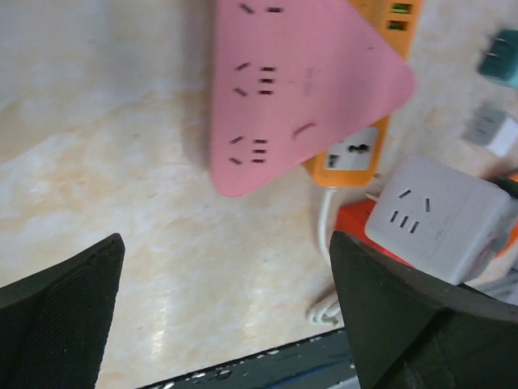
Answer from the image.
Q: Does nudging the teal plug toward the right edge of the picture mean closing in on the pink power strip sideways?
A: no
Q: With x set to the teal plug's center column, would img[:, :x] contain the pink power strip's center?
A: yes
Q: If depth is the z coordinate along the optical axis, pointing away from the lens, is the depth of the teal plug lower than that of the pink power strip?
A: no
